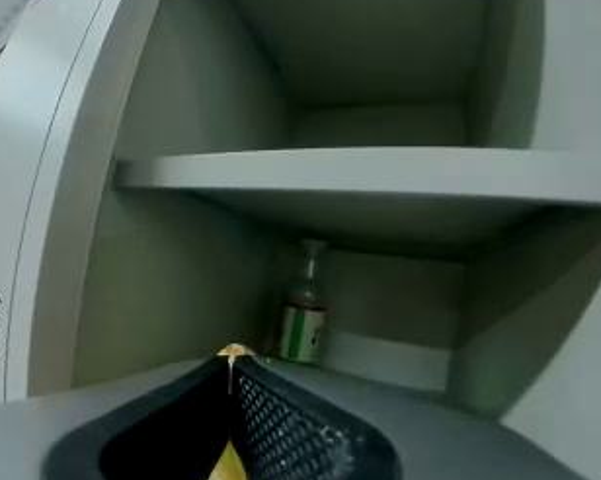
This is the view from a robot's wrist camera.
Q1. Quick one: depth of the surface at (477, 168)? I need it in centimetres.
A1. About 11.3 centimeters from the camera.

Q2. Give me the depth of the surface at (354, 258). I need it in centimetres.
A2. The surface at (354, 258) sits about 47.2 centimeters away.

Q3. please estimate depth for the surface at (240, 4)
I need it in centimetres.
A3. It's 27.8 centimeters away.

